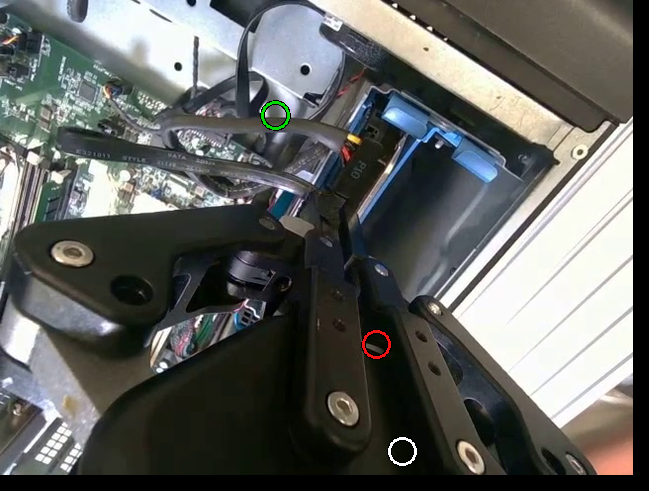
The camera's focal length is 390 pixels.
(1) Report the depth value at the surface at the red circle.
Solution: 0.097 m
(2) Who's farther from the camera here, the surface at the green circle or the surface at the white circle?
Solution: The surface at the green circle
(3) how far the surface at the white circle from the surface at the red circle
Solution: 0.031 m
